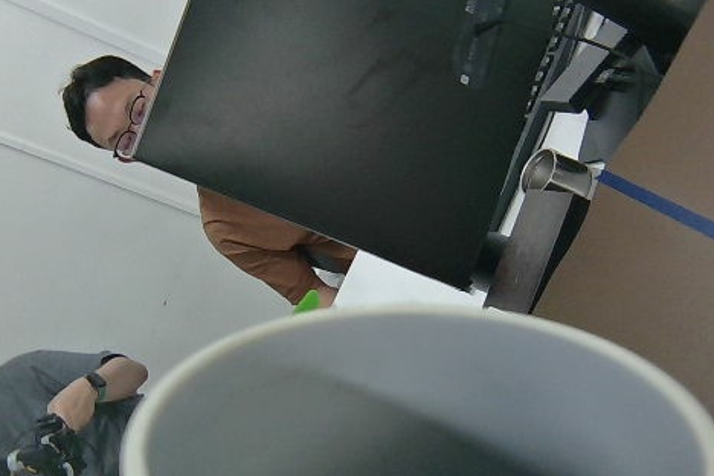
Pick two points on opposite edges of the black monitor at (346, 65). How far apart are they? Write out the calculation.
Physical size: about 31.6 cm
Edges: (186, 7), (520, 129)
Size in the image = sqrt((520 - 186)^2 + (129 - 7)^2) = 356 px
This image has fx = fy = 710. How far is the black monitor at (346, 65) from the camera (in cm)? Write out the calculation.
Distance from the camera = focal length * physical size / size in the image = 710 * 31.6 / 356 = 63.0 cm
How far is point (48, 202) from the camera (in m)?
2.325
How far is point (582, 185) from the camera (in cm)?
74.2
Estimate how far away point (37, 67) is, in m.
2.181
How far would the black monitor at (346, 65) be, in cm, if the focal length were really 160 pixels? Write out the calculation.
Distance from the camera = focal length * physical size / size in the image = 160 * 31.6 / 356 = 14.2 cm
